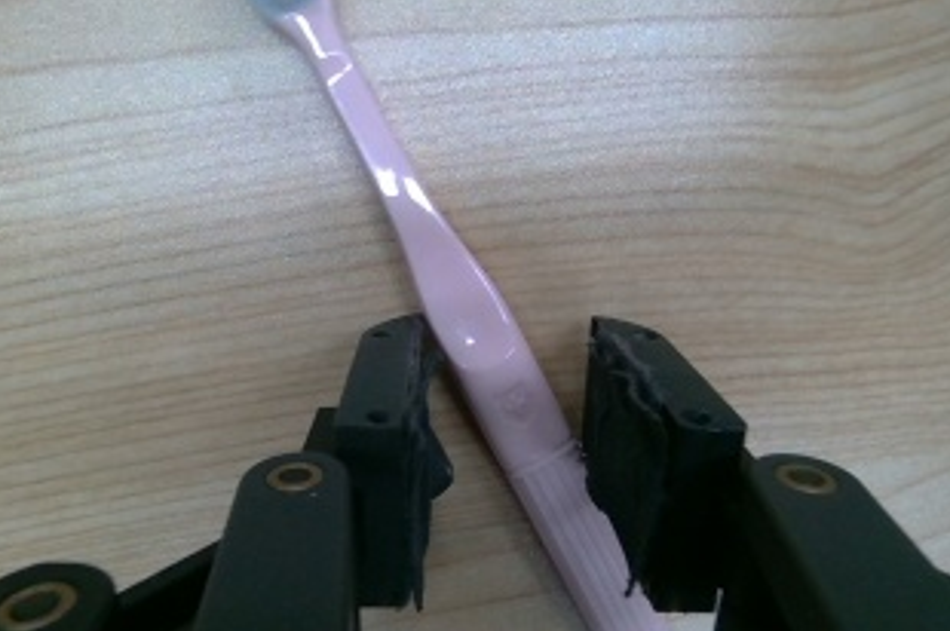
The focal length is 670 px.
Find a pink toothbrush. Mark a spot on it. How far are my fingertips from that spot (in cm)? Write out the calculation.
Where the fingertips would meet: at (500, 376), depth ≈ 11.2 cm
Pink toothbrush: at (467, 304), depth ≈ 9.7 cm
Ahead = object depth - fingertip depth = 9.7 - 11.2 = -1.5 cm
Right of the fingertips ≈ -0.6 cm
Down from the fingertips ≈ -1.1 cm
Straight-line distance = sqrt(ahead^2 + right^2 + down^2) = sqrt((-1.5)^2 + (-0.6)^2 + (-1.1)^2) = 2.0 cm
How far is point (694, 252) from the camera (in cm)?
10.6
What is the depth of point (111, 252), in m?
0.104
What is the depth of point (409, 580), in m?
0.077
